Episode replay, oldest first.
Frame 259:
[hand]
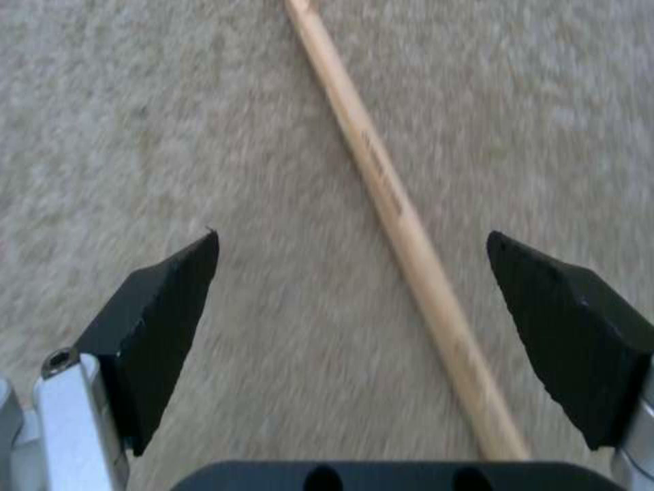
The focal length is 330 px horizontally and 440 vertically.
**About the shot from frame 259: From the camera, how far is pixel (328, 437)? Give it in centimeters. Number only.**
13.3

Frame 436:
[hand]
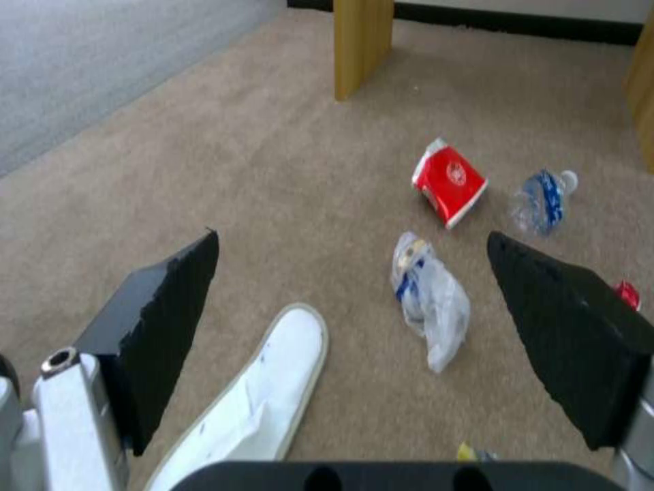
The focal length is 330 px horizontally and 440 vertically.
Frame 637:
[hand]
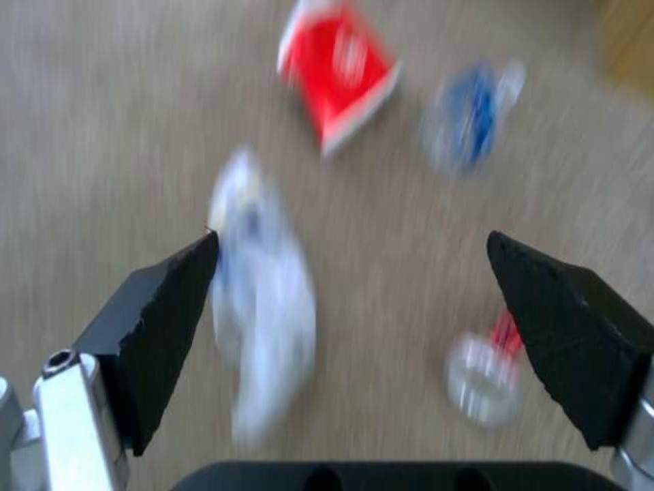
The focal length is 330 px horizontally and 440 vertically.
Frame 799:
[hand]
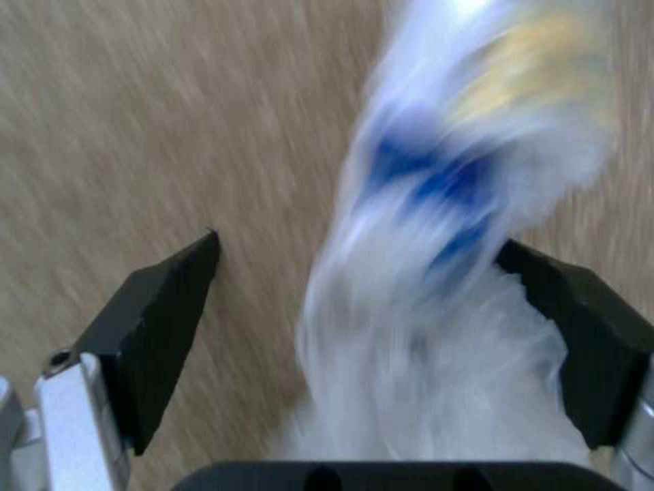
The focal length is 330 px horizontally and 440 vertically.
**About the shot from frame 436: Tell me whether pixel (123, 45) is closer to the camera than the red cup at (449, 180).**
nope

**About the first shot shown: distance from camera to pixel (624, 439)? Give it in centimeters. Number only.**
7.2

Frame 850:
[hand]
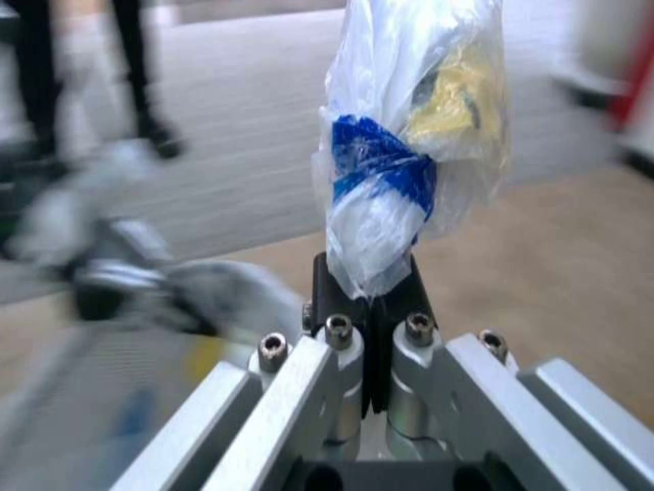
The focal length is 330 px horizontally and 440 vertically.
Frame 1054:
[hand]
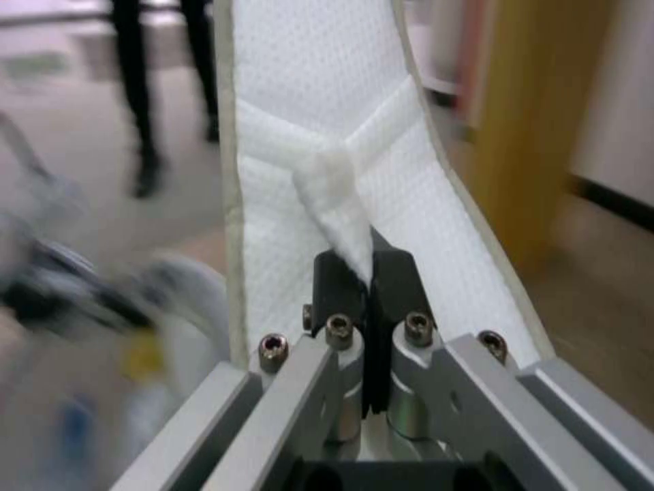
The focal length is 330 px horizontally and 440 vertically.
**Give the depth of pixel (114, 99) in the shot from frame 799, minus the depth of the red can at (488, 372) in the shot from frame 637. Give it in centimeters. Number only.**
-13.3

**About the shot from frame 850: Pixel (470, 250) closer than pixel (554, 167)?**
yep

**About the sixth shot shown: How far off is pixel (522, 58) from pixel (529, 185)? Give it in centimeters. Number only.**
24.6

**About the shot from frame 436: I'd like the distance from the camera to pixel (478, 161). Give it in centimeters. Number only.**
66.3

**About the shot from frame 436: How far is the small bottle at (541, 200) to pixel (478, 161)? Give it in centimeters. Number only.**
17.4

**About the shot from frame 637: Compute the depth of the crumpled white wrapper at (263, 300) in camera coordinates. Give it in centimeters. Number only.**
21.9

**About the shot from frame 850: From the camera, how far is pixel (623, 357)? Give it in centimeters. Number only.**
57.8

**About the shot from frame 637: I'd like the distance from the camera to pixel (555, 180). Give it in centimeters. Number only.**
36.4

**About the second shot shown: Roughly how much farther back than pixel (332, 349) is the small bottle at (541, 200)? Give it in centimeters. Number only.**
8.5

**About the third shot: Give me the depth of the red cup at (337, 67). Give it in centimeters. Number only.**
33.7

